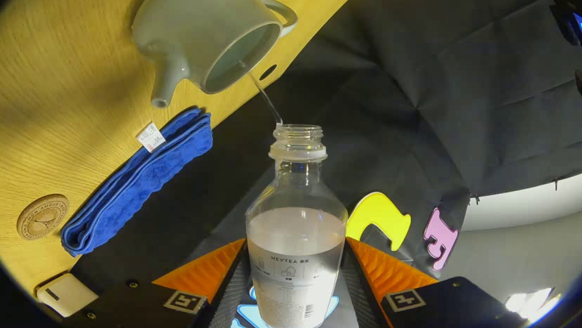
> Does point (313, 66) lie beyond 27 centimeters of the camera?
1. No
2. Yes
2
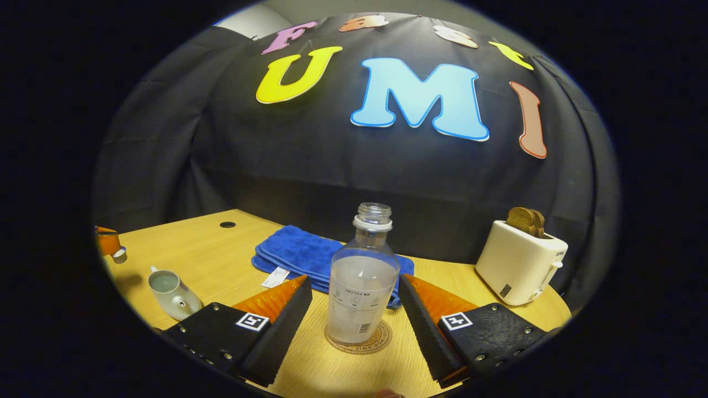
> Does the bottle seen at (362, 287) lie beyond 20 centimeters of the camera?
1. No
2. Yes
1
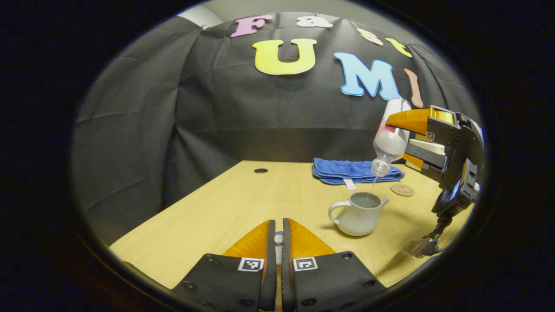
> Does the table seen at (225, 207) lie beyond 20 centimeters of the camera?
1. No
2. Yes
2
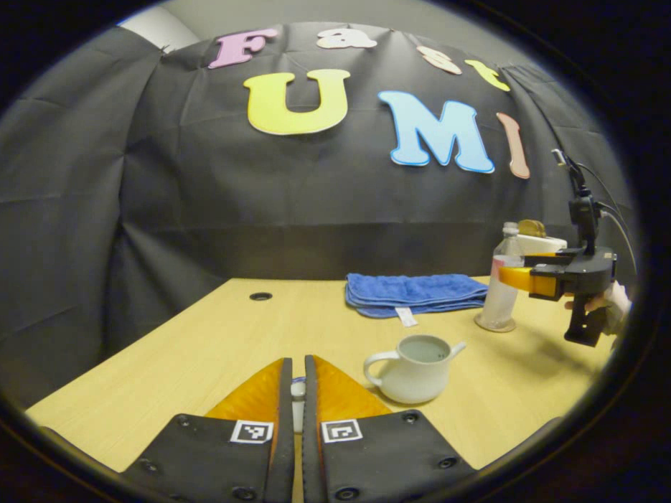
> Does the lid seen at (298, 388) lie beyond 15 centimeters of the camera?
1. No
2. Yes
1
